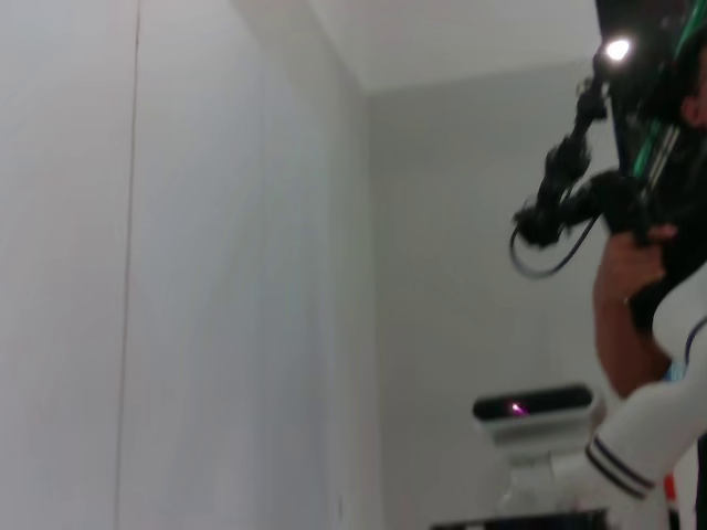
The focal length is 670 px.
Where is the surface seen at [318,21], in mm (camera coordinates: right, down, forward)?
(-64, -569, 1558)

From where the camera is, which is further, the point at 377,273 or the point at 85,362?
the point at 377,273

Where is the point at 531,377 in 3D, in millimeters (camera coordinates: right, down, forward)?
(469, 275, 1708)

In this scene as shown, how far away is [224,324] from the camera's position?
3.149ft

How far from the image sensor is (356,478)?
151.8cm

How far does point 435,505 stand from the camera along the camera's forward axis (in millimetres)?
1698

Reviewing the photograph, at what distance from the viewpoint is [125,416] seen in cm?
72.1

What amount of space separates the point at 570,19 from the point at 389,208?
725 mm

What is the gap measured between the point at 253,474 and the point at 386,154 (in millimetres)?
1160

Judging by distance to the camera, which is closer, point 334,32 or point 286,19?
point 286,19

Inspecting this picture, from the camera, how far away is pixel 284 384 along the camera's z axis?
1154mm

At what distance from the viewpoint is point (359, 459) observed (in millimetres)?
1560

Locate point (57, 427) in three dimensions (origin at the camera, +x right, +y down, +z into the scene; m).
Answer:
(-0.264, 0.147, 0.623)

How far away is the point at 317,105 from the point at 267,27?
288mm

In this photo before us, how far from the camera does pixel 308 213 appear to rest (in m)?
1.361

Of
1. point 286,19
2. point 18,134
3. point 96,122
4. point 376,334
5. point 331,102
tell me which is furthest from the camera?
point 376,334

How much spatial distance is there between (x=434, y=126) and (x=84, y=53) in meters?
1.332

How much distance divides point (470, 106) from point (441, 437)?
91.7cm

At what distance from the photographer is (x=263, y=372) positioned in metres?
1.071

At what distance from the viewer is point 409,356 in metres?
1.796

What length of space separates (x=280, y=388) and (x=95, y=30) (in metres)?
0.627

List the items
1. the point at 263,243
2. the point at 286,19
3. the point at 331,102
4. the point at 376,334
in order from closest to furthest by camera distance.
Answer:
the point at 263,243
the point at 286,19
the point at 331,102
the point at 376,334

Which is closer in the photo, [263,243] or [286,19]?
[263,243]
